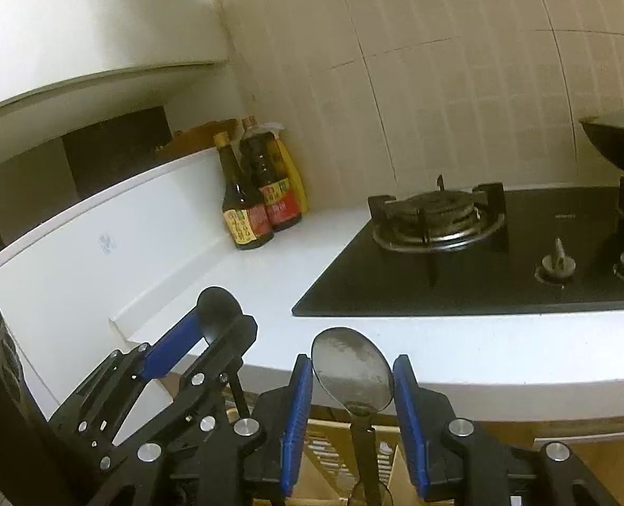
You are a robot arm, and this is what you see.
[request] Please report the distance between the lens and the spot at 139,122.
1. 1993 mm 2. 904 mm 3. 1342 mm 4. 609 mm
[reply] 2
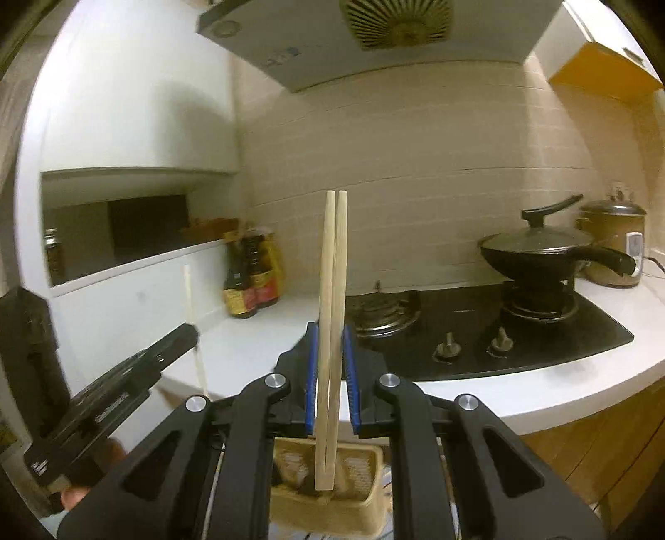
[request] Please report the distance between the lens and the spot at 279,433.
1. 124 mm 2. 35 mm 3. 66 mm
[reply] 3
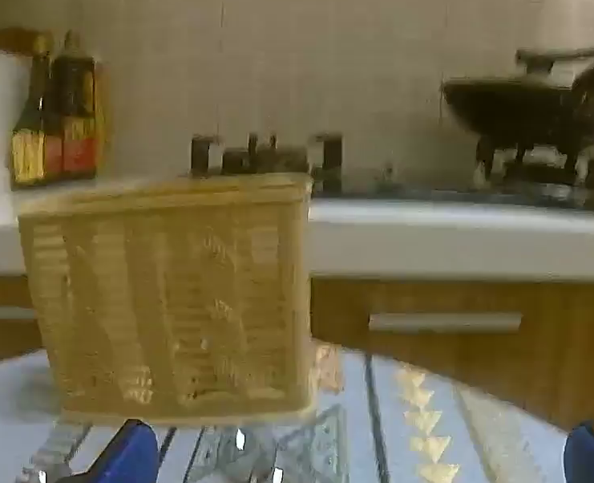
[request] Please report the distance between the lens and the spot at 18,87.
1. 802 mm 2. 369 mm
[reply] 1
